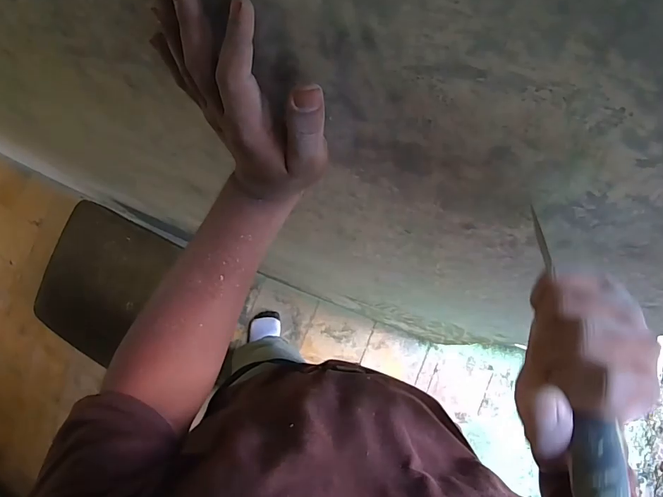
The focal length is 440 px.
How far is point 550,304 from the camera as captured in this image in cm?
17.9

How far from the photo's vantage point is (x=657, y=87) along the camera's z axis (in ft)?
0.403

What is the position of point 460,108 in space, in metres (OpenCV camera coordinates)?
(0.064, -0.071, 0.203)

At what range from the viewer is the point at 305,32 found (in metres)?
0.195

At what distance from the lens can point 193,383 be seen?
0.316m

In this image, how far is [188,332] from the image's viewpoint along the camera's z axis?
0.308m

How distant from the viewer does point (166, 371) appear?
0.305 meters

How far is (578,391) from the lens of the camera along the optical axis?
0.504 feet

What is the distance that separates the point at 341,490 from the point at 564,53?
259 mm

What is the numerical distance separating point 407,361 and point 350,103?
1326mm

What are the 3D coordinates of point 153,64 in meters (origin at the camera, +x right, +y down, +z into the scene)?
(-0.139, -0.140, 0.291)

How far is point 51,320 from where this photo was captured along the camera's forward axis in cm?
106.9

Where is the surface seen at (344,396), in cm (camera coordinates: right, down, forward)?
(1.0, 13.0, 36.7)

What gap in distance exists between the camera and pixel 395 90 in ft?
0.702
